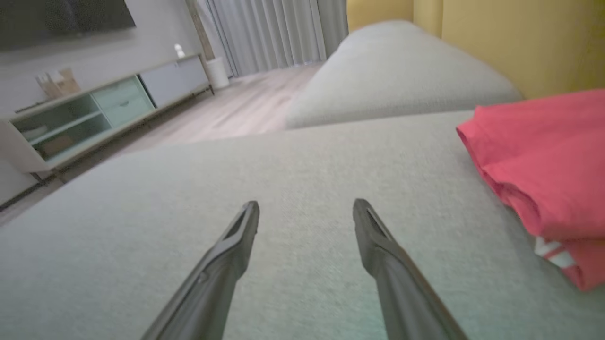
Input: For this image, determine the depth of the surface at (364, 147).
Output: 290 millimeters
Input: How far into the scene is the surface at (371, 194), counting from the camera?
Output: 217 millimeters
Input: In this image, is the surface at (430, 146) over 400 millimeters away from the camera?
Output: No
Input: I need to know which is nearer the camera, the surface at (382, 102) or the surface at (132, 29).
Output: The surface at (382, 102)
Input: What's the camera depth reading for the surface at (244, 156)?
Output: 347 millimeters
